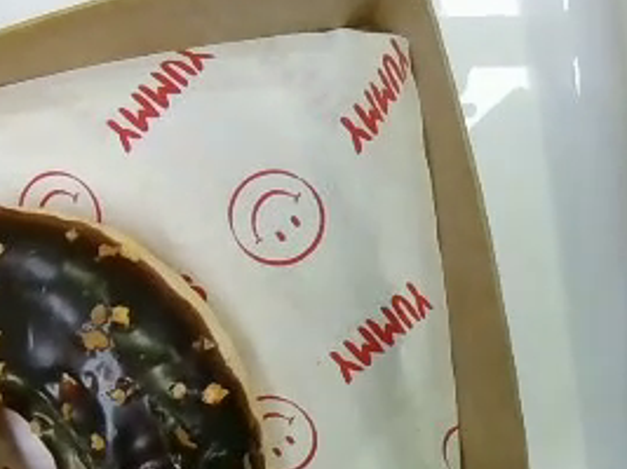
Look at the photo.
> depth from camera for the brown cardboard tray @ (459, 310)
15.0 centimetres.
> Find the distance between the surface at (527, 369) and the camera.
15.6 centimetres.
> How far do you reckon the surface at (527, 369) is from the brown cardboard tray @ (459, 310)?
2.0 centimetres.
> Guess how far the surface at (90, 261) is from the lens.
13.9 centimetres.
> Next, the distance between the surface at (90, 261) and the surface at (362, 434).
6.4 centimetres.
